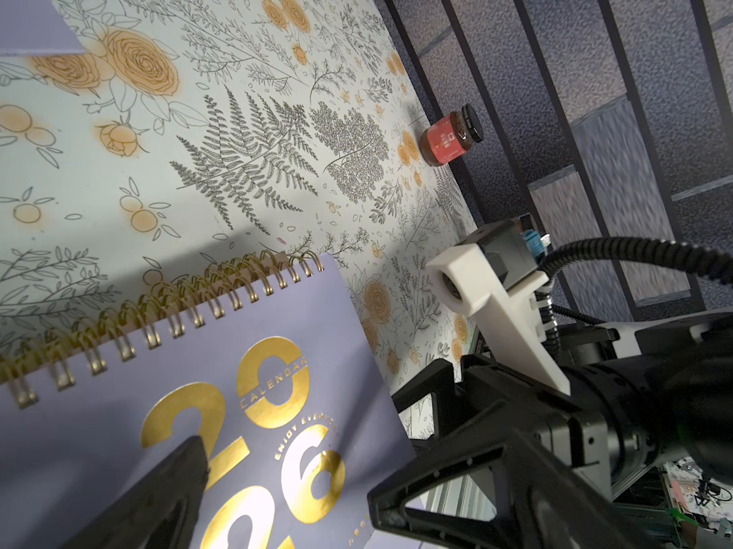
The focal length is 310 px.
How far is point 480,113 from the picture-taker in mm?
600

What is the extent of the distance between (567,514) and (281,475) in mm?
112

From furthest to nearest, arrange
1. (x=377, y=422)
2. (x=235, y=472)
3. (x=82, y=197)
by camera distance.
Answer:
(x=377, y=422)
(x=82, y=197)
(x=235, y=472)

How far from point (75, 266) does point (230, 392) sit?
0.089 m

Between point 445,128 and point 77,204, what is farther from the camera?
point 445,128

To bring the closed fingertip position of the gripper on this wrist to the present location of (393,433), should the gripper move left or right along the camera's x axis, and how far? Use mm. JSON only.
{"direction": "right", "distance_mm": 20}

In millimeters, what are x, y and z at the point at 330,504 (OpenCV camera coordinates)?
(-18, 106, 152)

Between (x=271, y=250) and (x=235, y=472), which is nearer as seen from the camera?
(x=235, y=472)

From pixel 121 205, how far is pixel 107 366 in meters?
0.091

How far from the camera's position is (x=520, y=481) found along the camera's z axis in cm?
8.8

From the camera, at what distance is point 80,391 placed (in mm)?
95

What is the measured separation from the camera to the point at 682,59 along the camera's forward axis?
462 millimetres

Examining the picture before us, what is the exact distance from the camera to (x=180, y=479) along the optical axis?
82 mm

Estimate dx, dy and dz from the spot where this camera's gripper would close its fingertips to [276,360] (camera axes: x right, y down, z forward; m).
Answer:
(-0.040, -0.011, 0.052)

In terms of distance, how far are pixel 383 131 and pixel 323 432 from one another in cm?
37.4

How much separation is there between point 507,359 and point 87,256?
216 millimetres

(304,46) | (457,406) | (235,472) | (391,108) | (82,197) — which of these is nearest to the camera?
(235,472)

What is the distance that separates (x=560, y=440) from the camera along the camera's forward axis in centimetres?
13.6

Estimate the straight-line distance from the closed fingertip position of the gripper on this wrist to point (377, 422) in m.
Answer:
0.096

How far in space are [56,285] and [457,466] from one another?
7.44 inches

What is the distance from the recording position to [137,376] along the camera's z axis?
10.7 centimetres

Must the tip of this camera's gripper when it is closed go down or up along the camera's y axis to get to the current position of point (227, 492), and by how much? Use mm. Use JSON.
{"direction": "down", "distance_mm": 30}

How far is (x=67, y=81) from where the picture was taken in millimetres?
150

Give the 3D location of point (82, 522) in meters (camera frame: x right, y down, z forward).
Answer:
(-0.084, 0.068, 0.088)

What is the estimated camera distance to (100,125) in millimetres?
156

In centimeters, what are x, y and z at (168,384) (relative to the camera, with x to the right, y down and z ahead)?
(-7.4, 3.8, 11.2)
